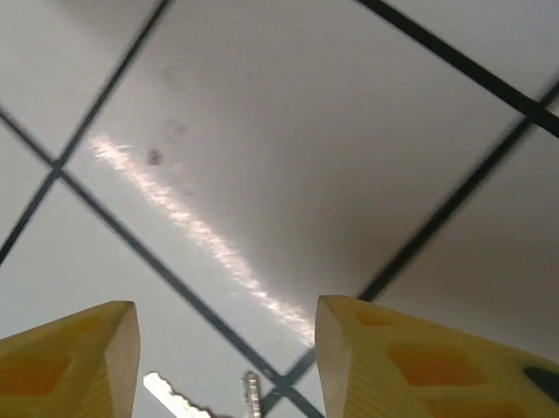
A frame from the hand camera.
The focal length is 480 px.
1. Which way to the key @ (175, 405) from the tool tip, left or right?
Left.
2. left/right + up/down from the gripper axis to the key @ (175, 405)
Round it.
Left by 1 centimetre / down by 7 centimetres.
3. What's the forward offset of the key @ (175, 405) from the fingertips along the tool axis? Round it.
Approximately 3 centimetres.
